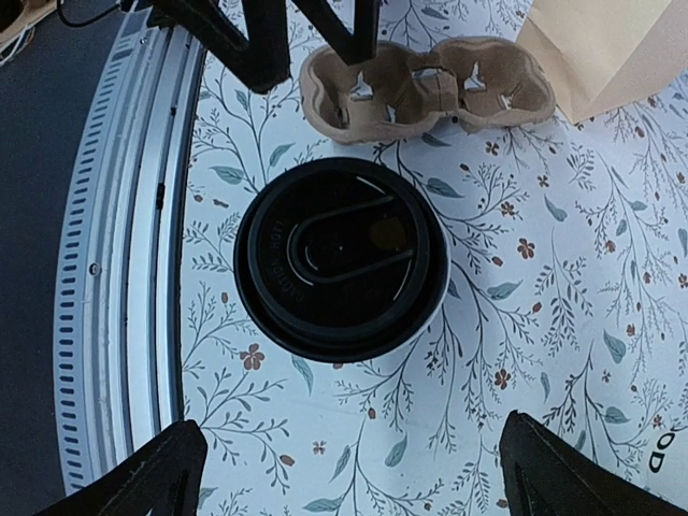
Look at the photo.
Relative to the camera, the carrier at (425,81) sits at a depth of 26.3 cm.
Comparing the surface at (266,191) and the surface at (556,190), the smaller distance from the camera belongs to the surface at (266,191).
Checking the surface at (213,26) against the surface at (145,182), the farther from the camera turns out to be the surface at (145,182).
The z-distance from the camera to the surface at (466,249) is 27.2 cm.
